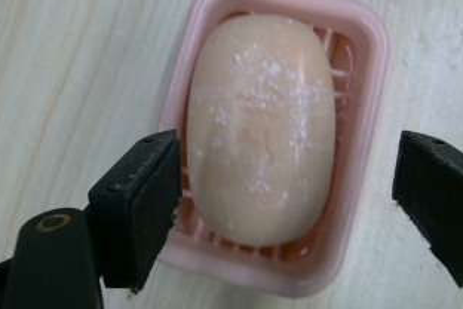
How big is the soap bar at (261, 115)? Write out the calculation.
Real size ≈ 8.9 cm
Edges: (261, 15), (261, 245)
Size in pixels = 245 - 15 = 230 px
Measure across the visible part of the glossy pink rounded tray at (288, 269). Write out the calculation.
Real size ≈ 8.4 cm
Edges: (162, 114), (366, 158)
Size in pixels = √((366 - 162)² + (158 - 114)²) = 209 px
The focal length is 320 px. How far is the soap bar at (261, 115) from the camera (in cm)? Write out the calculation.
Depth = focal length × real size / size in pixels = 320 × 8.9 / 230 = 12.4 cm
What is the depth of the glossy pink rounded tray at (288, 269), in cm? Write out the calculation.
Depth = focal length × real size / size in pixels = 320 × 8.4 / 209 = 12.9 cm
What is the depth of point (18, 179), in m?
0.164
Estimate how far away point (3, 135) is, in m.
0.167
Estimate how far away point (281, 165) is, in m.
0.115
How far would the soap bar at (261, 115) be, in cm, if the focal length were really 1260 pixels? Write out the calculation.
Depth = focal length × real size / size in pixels = 1260 × 8.9 / 230 = 48.8 cm
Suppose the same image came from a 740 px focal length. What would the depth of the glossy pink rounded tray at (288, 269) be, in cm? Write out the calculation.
Depth = focal length × real size / size in pixels = 740 × 8.4 / 209 = 29.7 cm
